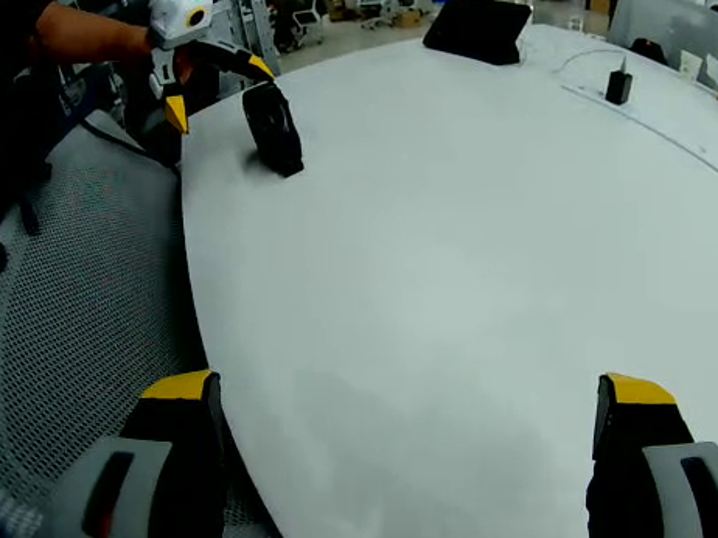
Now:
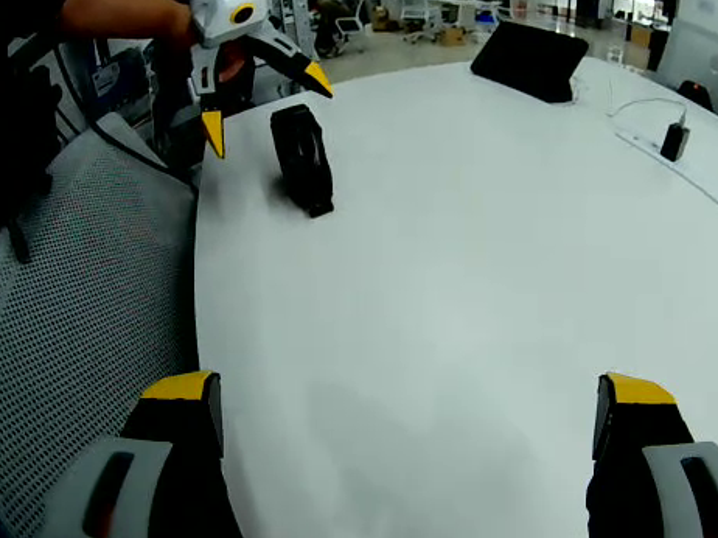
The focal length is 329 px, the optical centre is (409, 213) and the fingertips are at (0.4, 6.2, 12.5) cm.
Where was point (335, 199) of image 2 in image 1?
[305, 161]
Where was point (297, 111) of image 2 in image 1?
[265, 87]
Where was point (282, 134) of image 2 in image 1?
[253, 108]
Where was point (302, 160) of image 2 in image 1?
[273, 128]
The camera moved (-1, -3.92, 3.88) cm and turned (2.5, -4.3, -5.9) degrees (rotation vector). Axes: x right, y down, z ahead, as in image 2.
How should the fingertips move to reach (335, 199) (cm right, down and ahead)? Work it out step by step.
Match in image 1: (305, 161)
Lens distortion: too large to triangulate
Depth by eye: about 31.8 cm
Right of the camera: about -7.3 cm
Down from the camera: about -1.5 cm
Offset = (right, down, depth) - fingertips = (-7.3, -1.5, 31.8) - (0.4, 6.2, 12.5) = (-7.7, -7.7, 19.3) cm
Between the fingers? no
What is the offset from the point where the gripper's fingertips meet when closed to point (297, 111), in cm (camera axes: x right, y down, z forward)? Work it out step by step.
Match in image 1: (265, 87)
Lens distortion: too large to triangulate
Depth by eye: about 30.3 cm
Right of the camera: about -11.1 cm
Down from the camera: about -10.2 cm
Offset = (right, down, depth) - fingertips = (-11.1, -10.2, 30.3) - (0.4, 6.2, 12.5) = (-11.5, -16.4, 17.8) cm
Between the fingers? no
